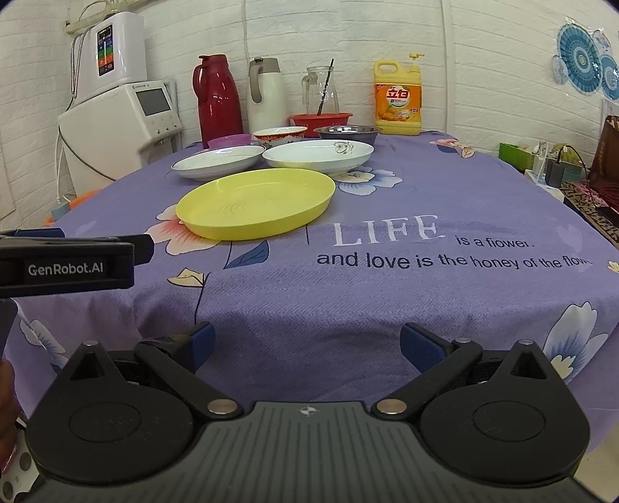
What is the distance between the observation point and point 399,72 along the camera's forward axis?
68.7 centimetres

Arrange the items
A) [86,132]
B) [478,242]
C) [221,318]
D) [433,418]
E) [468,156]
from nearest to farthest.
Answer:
1. [433,418]
2. [221,318]
3. [478,242]
4. [468,156]
5. [86,132]

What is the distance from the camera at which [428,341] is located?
3.97 inches

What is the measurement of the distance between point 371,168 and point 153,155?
770 mm

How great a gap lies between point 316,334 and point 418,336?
6.6 centimetres

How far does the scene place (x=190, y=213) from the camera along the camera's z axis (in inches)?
11.98

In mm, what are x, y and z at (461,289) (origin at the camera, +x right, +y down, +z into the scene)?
(100, 25, 171)

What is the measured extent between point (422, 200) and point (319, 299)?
0.659 feet

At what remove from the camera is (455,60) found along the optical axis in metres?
0.705

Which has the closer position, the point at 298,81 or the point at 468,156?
the point at 468,156

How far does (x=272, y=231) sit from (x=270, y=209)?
6.3cm

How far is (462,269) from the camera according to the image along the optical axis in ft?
0.620

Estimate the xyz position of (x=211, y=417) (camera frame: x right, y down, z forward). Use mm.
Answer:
(-21, 35, 51)

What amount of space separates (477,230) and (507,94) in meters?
0.900

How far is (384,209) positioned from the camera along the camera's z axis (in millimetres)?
288

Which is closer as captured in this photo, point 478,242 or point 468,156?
point 478,242

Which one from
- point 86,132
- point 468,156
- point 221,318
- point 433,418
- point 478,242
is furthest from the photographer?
point 86,132

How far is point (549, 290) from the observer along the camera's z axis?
0.521ft

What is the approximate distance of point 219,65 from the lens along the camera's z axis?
697 millimetres

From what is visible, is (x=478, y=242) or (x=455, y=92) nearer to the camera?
(x=478, y=242)

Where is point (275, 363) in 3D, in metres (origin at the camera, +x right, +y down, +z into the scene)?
(-0.020, 0.067, 0.164)

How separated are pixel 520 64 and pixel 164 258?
3.895 ft

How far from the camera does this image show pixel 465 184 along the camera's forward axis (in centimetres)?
35.2
